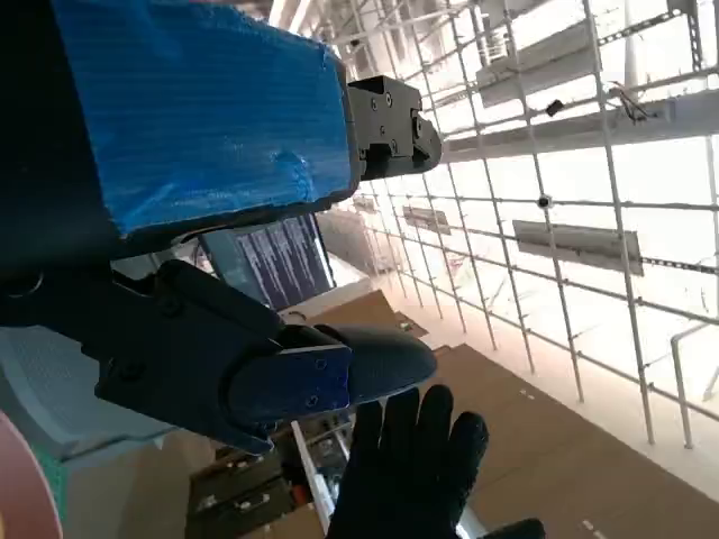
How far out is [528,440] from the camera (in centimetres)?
237.2

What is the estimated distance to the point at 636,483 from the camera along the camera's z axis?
1.958m

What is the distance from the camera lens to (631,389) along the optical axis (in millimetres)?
2776

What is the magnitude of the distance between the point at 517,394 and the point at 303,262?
82.09 inches

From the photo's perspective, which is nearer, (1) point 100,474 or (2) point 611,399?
(1) point 100,474

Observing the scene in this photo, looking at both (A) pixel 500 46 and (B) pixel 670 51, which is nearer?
(B) pixel 670 51

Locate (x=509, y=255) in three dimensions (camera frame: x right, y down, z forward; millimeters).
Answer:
(1206, -133, 3514)

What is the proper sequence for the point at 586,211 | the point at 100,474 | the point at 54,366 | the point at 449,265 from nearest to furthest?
the point at 54,366 < the point at 100,474 < the point at 586,211 < the point at 449,265

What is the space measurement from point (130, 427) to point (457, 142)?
3.202m

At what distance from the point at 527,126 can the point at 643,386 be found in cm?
175.6

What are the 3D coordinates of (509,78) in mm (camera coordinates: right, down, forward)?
(977, -1255, 2828)

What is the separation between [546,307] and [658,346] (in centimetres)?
87.0

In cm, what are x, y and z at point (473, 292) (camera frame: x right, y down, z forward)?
(108.6, 19.2, 415.8)

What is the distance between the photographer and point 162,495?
2.438m

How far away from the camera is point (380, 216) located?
5194 millimetres

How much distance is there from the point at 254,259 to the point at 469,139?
2664mm

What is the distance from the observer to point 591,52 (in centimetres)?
224.0

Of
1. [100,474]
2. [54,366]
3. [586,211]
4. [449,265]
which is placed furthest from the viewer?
[449,265]

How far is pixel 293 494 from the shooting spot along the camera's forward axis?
2.694 meters

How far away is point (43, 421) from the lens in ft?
3.179

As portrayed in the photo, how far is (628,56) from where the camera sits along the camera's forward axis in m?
2.118

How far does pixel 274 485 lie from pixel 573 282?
2.398 meters

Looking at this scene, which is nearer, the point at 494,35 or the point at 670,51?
the point at 670,51
